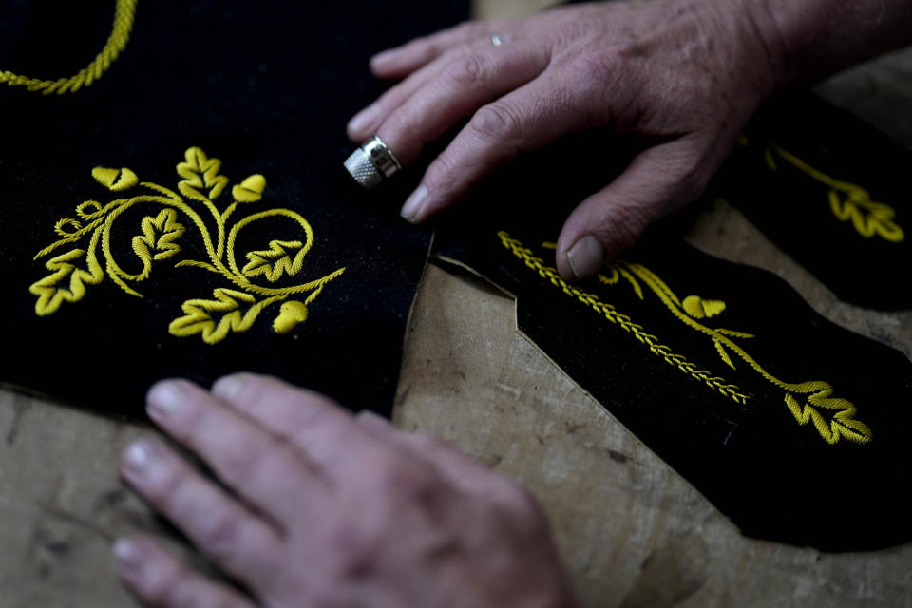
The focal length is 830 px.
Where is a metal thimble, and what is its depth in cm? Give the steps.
Position in the image: (371, 162)
Edge pixels: (351, 174), (391, 152)
Size in the image = sqrt((391 - 351)^2 + (174 - 152)^2) = 46 px
Physical size: about 1.8 cm
Distance = focal length * physical size / size in the image = 830 * 1.8 / 46 = 32.5 cm
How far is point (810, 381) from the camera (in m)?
0.308
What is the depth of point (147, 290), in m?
0.289
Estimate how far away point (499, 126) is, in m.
0.317
